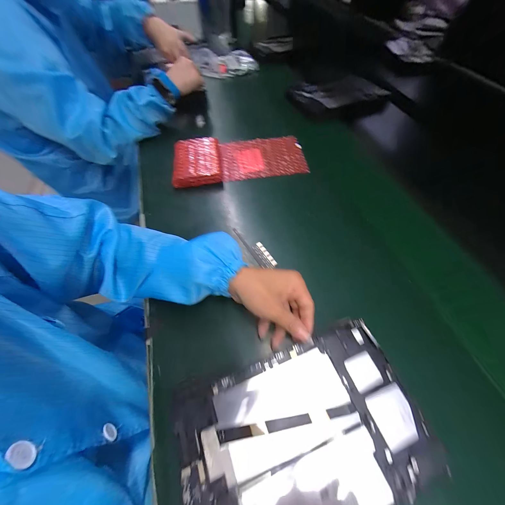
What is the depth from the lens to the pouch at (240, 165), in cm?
46.7
